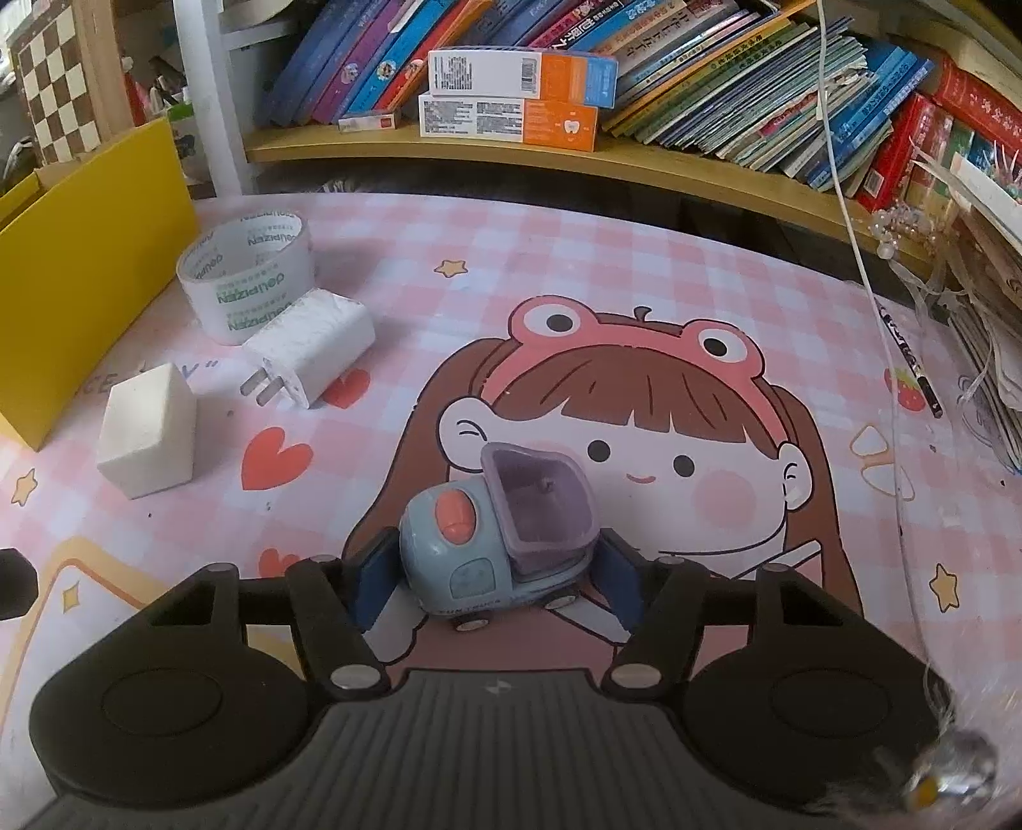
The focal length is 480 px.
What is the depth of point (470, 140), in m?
0.34
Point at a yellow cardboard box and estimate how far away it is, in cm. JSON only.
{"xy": [122, 211], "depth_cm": 21.6}
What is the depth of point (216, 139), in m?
0.34
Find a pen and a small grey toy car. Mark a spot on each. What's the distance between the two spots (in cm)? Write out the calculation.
Pen: pixel (888, 321), depth ≈ 26.1 cm
Small grey toy car: pixel (505, 537), depth ≈ 10.9 cm
Gap across the image ≈ 31.2 cm
Depth gap = 26.1 - 10.9 = 15.2 cm
Distance = √(gap across the image² + depth gap²) = √(31.2² + 15.2²) = 34.7 cm
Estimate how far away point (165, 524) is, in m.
0.16
